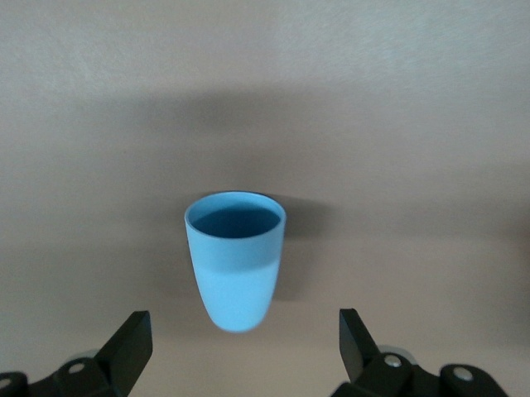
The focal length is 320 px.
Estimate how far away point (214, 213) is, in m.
0.280
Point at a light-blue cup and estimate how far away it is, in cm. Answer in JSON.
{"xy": [234, 227], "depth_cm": 28.9}
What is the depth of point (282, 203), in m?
0.279
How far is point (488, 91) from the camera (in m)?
0.225
